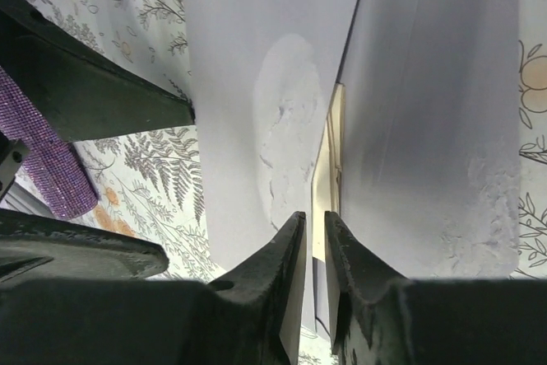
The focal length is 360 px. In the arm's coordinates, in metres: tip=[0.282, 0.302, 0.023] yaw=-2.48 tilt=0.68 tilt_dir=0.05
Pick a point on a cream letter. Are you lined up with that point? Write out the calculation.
Cream letter: pixel (327, 167)
Spot straight below the gripper: (338, 198)
Offset right in the image ≈ -0.006 m
Offset up in the image ≈ 0.014 m
Image right, in the arm's axes = (cos(yaw), sin(yaw)) = (cos(-2.48), sin(-2.48)) = (-0.789, -0.614)
Image up, in the arm's axes = (-sin(yaw), cos(yaw)) = (0.614, -0.789)
Move = offset right * image right + offset up * image up = -0.006 * (-0.789, -0.614) + 0.014 * (0.614, -0.789) = (0.013, -0.007) m
Target = tip + move = (0.282, 0.302) + (0.013, -0.007) = (0.295, 0.295) m
Length of the move = sqrt(0.013^2 + (-0.007)^2) = 0.015 m
Lined up (within 0.02 m)? 0.015 < 0.02, so yes
